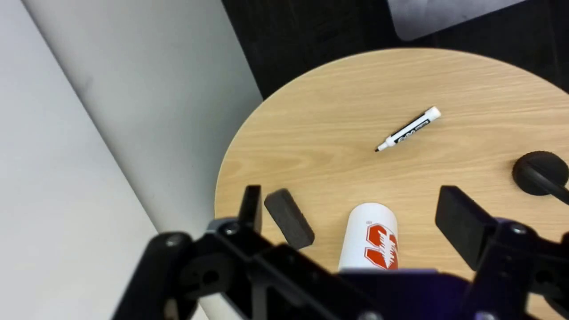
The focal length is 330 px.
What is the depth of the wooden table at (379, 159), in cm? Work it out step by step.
Actual size: about 49.6 cm
Endpoints: (226, 152), (512, 166)
Size in pixels = sqrt((512 - 226)^2 + (166 - 152)^2) = 286 px
Depth = focal length * actual size / size in pixels = 330 * 49.6 / 286 = 57.2 cm
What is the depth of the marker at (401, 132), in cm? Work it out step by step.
Actual size: about 11.7 cm
Endpoints: (375, 150), (438, 109)
Size in pixels = sqrt((438 - 375)^2 + (150 - 109)^2) = 75 px
Depth = focal length * actual size / size in pixels = 330 * 11.7 / 75 = 51.5 cm
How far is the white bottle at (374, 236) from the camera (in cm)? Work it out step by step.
Actual size: about 8.8 cm
Endpoints: (344, 236), (397, 236)
Size in pixels = 397 - 344 = 53 px
Depth = focal length * actual size / size in pixels = 330 * 8.8 / 53 = 54.8 cm
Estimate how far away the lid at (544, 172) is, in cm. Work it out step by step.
Actual size: about 6.9 cm
Endpoints: (538, 195), (550, 152)
Size in pixels = sqrt((550 - 538)^2 + (195 - 152)^2) = 45 px
Depth = focal length * actual size / size in pixels = 330 * 6.9 / 45 = 50.6 cm
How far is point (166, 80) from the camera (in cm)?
82.1
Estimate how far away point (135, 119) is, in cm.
69.0
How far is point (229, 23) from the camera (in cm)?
126.7
